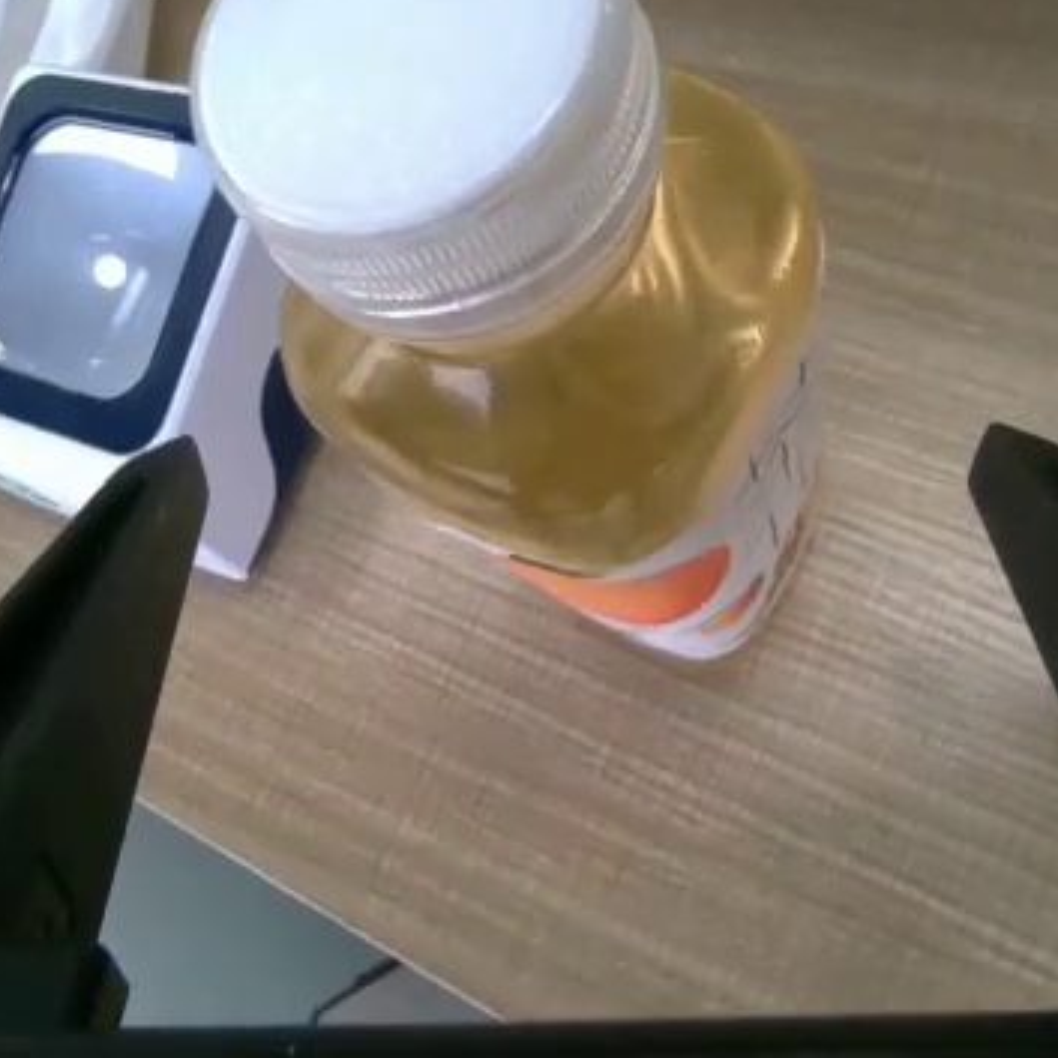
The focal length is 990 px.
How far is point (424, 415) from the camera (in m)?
0.11
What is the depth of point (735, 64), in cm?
28.5
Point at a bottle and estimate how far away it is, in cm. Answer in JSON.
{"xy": [526, 205], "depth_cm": 7.3}
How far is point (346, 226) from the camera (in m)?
0.07
